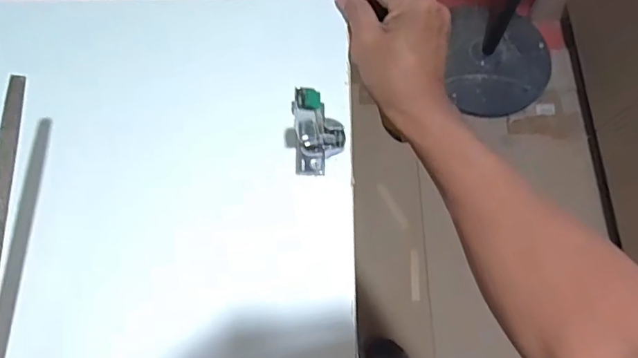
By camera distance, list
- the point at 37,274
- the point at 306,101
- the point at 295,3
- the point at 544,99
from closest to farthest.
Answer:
the point at 306,101 < the point at 37,274 < the point at 295,3 < the point at 544,99

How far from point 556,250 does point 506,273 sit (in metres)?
0.03

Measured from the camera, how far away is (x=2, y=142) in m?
0.30

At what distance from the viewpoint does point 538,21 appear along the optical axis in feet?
4.66

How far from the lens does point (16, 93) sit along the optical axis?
311 millimetres

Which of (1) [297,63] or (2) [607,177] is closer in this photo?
(1) [297,63]

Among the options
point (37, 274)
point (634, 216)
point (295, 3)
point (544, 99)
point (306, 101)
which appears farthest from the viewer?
point (544, 99)

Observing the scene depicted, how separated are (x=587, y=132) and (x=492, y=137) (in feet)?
0.81

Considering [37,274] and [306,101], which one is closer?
[306,101]

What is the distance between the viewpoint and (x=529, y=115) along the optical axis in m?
1.34

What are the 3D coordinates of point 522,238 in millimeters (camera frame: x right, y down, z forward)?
(130, 38, 304)

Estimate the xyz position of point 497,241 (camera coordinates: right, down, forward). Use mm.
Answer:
(117, 41, 313)

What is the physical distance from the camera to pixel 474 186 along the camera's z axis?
327 millimetres

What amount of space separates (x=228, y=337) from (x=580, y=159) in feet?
4.08

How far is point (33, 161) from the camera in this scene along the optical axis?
375mm

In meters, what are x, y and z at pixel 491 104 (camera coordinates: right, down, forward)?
(0.485, -0.209, 1.343)

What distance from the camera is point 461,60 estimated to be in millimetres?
1381

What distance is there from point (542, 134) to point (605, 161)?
0.17 m

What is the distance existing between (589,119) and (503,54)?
11.68 inches

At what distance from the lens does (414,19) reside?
0.35m

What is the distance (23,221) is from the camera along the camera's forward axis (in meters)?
0.36

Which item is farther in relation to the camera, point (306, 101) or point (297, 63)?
point (297, 63)

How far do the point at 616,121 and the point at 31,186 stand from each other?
1304 mm
